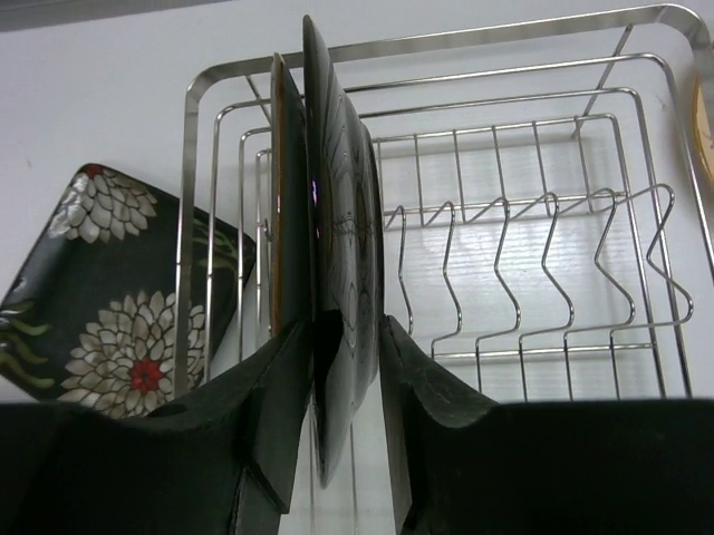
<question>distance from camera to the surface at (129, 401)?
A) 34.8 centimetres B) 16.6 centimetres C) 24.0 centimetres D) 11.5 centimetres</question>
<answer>A</answer>
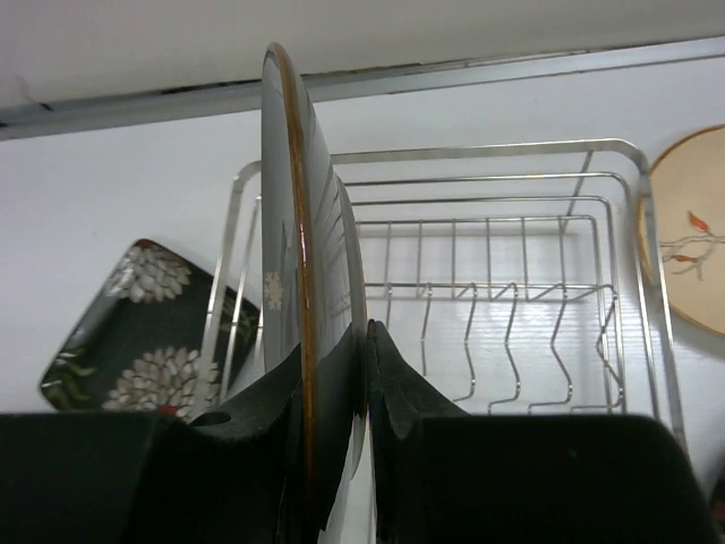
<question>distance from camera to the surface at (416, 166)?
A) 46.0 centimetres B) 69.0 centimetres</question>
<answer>A</answer>
